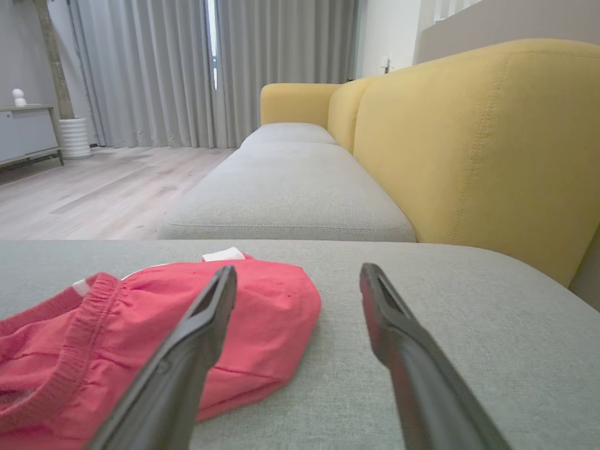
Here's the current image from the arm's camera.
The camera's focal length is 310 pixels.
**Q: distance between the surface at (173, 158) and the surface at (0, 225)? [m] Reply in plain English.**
Around 1.718 metres, point to point.

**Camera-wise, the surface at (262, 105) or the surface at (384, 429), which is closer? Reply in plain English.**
The surface at (384, 429) is closest.

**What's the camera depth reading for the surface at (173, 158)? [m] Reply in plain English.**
About 2.993 metres.

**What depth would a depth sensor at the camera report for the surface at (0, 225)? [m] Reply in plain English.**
1.415 metres, roughly.

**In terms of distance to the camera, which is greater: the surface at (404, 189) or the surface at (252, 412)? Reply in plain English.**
The surface at (404, 189), I'd say.

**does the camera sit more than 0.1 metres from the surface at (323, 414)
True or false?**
True

